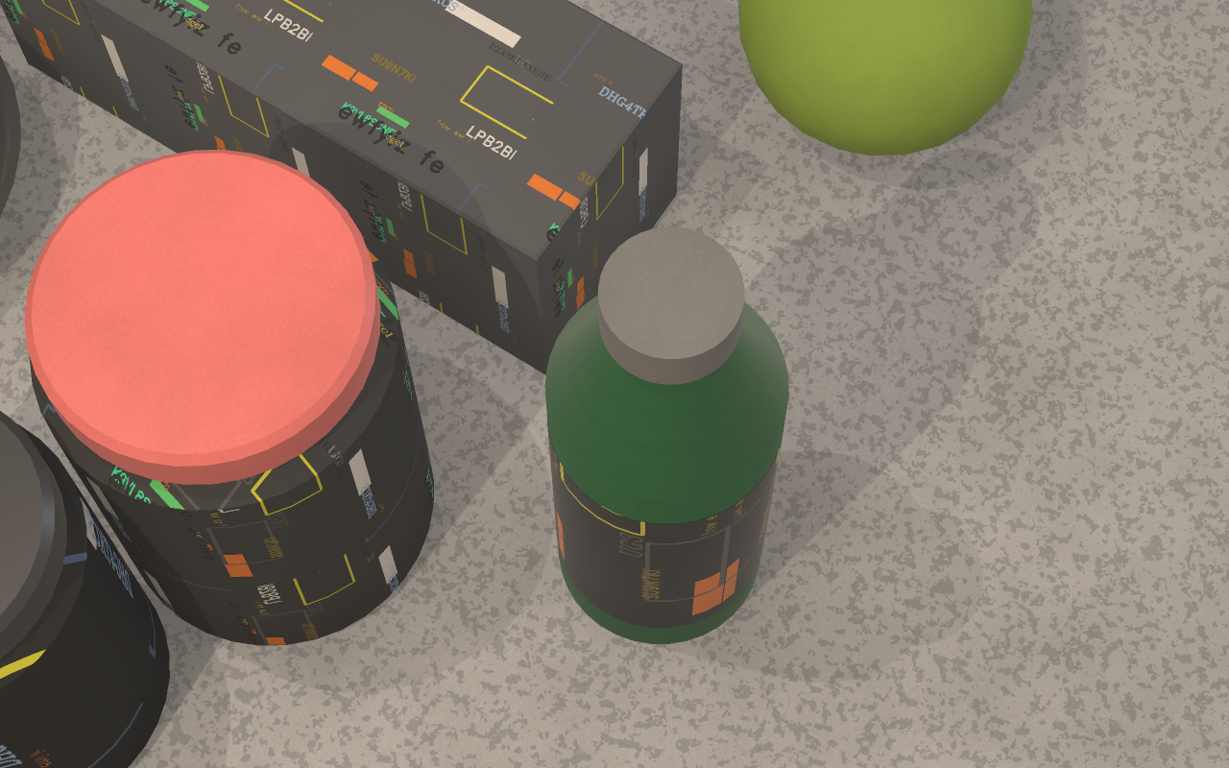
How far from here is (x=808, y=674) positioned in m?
0.585

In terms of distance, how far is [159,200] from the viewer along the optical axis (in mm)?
495

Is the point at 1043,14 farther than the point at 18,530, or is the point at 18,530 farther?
the point at 1043,14

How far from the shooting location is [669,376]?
45.6 cm

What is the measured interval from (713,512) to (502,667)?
110 mm

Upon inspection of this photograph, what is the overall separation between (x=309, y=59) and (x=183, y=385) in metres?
0.130

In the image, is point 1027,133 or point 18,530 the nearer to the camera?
point 18,530

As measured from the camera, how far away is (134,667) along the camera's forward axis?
0.542 meters

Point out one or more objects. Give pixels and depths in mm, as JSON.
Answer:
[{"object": "bottle", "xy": [664, 439], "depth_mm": 475}]

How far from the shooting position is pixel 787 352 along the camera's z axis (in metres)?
0.622

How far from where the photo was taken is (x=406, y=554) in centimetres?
58.0

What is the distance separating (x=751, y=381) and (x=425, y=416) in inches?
6.26

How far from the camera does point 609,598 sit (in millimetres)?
564

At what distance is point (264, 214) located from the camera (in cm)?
49.4

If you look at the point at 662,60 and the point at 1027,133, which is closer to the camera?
the point at 662,60

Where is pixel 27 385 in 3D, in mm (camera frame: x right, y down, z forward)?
(-164, 0, 619)

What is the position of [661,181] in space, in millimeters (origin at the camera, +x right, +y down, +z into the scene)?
(13, -56, 618)

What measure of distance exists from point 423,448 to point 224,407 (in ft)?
0.331
